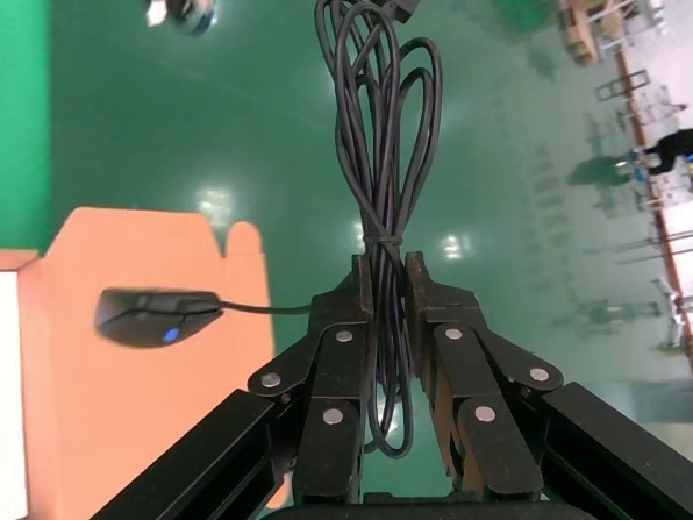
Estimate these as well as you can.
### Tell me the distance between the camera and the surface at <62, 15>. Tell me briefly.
I'd estimate 576 mm.

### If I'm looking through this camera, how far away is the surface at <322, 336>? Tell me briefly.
Approximately 116 mm.

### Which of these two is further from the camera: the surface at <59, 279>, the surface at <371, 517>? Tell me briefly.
The surface at <59, 279>.

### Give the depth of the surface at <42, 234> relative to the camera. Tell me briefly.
504 mm.

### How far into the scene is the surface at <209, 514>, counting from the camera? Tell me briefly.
Its depth is about 82 mm.

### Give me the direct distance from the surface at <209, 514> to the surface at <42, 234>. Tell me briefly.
That's roughly 510 mm.

